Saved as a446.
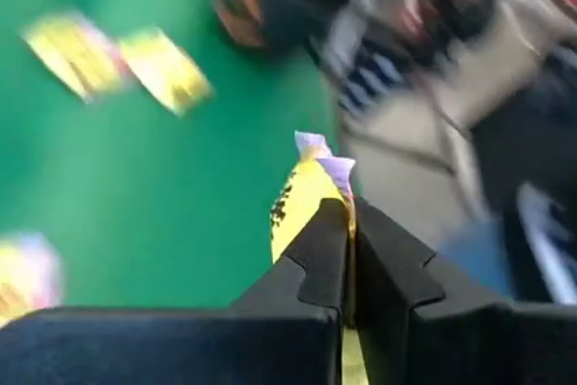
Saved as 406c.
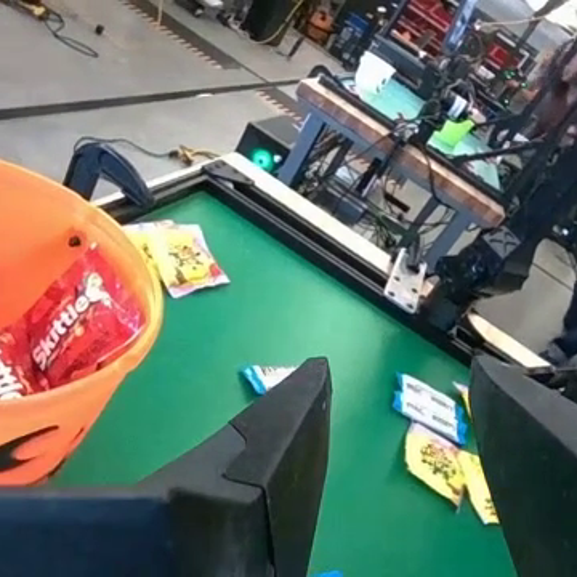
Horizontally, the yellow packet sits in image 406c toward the right.
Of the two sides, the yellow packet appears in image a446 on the left.
